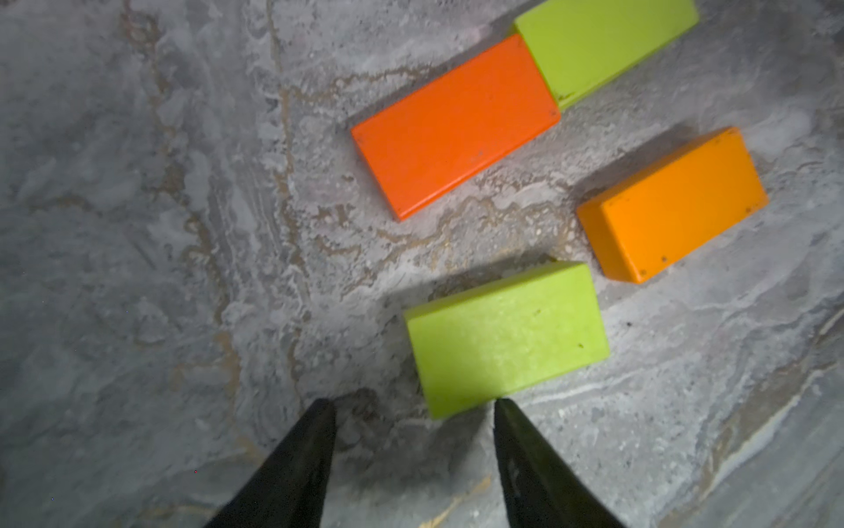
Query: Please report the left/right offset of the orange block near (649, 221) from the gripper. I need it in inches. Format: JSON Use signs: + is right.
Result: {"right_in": 2.9}
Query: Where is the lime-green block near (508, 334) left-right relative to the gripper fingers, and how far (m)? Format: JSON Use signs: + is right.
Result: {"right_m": 0.027}
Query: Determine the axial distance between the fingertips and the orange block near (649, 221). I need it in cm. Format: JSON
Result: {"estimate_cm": 2.4}
